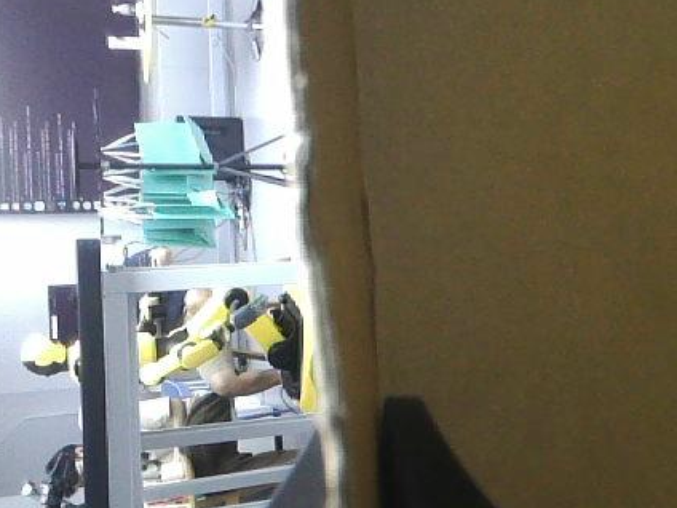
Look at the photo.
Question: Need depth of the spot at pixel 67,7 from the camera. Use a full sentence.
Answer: From the viewpoint of this photo, the spot at pixel 67,7 is 5729 mm away.

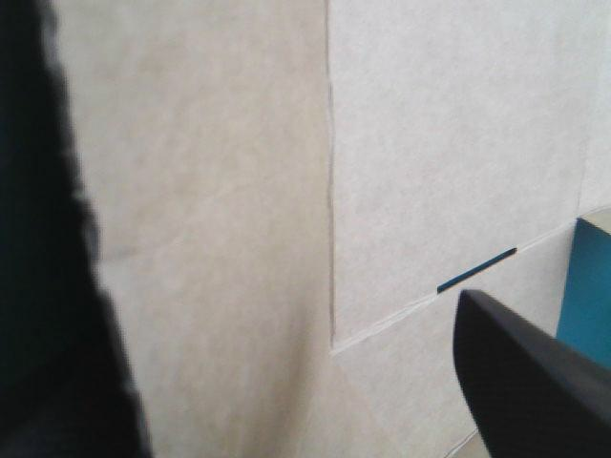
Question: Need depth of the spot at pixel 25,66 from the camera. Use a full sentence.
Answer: From the viewpoint of this photo, the spot at pixel 25,66 is 93 mm away.

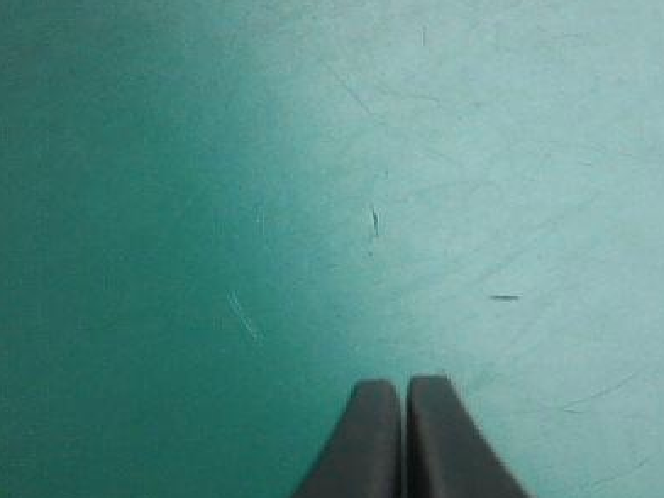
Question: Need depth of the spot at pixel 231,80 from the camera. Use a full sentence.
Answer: From the viewpoint of this photo, the spot at pixel 231,80 is 293 mm away.

